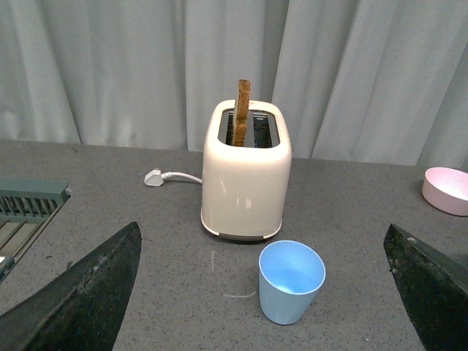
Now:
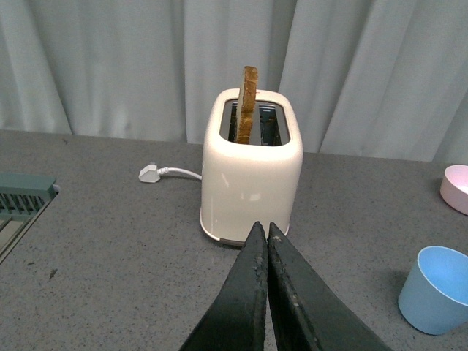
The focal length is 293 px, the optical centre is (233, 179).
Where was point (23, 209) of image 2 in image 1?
[37, 212]
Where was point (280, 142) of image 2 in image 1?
[271, 145]
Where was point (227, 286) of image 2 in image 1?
on the gripper
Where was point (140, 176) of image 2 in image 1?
[146, 180]
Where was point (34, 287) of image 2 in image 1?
[52, 277]
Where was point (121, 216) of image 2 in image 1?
[128, 215]
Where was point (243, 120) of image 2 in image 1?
[238, 126]
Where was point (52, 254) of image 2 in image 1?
[67, 248]
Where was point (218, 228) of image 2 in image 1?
[217, 224]
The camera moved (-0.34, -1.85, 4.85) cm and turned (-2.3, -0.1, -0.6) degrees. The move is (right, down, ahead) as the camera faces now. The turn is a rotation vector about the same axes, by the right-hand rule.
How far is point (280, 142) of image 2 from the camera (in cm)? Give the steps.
Same point in image 1: (271, 145)
Lens distortion: small
Without the rotation = (271, 145) rotated by (2.3, 0.1, 0.6) degrees = (272, 133)
Parallax in y = 133 - 142 = -9 px, too small to triangulate
Depth by eye ≈ 38.2 cm
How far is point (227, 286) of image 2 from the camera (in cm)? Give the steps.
Same point in image 1: it moves with the camera, so can't triangulate
Depth by eye ≈ 6.9 cm
